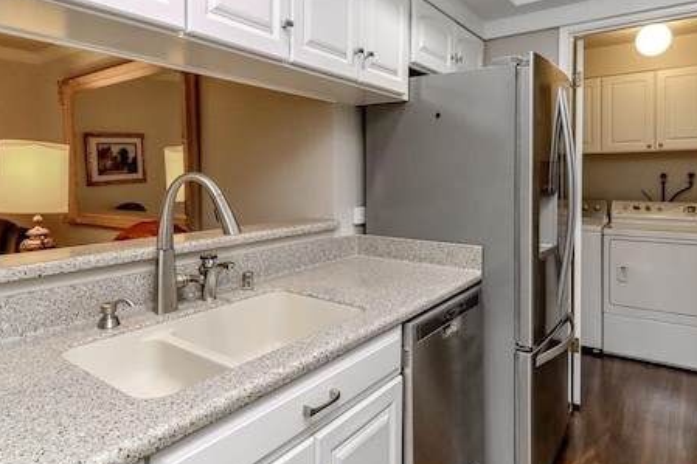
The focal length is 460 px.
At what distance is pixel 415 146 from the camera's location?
202 cm

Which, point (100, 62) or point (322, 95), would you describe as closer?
point (322, 95)

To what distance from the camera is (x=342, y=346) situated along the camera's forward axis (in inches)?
44.3

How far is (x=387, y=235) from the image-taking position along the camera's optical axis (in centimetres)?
217

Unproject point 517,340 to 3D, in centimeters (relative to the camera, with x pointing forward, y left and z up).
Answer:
(186, -67, -42)

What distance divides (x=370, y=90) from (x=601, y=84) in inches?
113

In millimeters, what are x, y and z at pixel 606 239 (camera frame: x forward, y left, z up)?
(3415, -1896, -47)

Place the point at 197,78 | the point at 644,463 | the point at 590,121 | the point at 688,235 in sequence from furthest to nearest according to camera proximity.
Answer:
the point at 590,121 > the point at 688,235 > the point at 197,78 > the point at 644,463

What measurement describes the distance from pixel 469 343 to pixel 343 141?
102 centimetres

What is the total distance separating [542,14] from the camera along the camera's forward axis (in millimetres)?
2537

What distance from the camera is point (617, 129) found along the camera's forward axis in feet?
12.1

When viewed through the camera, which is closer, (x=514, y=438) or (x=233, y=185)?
(x=514, y=438)

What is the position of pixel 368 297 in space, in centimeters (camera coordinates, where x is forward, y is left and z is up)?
(153, -7, -21)

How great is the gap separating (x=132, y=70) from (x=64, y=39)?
173cm

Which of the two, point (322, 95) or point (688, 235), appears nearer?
point (322, 95)

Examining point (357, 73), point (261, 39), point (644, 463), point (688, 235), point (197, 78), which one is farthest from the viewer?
point (688, 235)

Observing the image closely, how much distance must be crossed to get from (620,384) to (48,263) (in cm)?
321

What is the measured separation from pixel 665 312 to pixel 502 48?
7.00ft

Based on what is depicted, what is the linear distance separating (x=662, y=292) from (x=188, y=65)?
3.37 meters

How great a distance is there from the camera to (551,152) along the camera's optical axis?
6.29ft

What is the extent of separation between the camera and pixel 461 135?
189cm

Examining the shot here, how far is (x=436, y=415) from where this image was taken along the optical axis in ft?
5.18

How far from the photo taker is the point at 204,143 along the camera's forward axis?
8.66 feet
